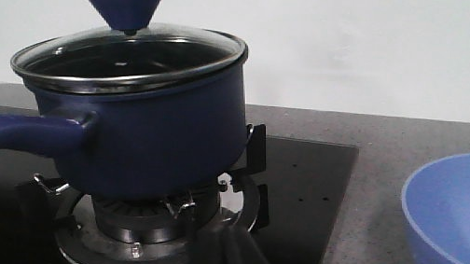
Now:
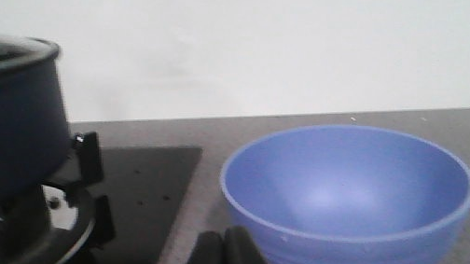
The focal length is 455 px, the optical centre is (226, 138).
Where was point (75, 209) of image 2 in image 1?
[241, 195]
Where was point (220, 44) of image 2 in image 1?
[389, 40]
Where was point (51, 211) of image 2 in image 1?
[220, 193]
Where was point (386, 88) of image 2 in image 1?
out of view
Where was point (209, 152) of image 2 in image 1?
[366, 153]
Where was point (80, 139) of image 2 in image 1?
[251, 130]
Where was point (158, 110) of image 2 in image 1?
[313, 100]
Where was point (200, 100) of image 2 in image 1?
[358, 95]
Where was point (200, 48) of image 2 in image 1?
[366, 43]
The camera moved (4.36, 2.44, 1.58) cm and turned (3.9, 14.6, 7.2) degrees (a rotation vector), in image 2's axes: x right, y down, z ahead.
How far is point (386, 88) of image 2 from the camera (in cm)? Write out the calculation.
Same point in image 1: out of view, so can't triangulate
Depth by eye ≈ 57.5 cm
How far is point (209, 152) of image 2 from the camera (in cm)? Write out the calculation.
Same point in image 1: (366, 153)
Lens distortion: small
Without the rotation = (366, 153) rotated by (-3.9, -14.6, -7.2) degrees = (249, 173)
Disparity in x = 249 - 209 = 40 px
Pixels from centre = 249 - 226 = 23 px
Depth = (focal length × move right - pixels from centre × move ahead) / disparity = (455 × 4.36 - 23 × 1.58) / 40 = (1983.8 - 36.34) / 40 = 1947.46 / 40 = 48.7 cm
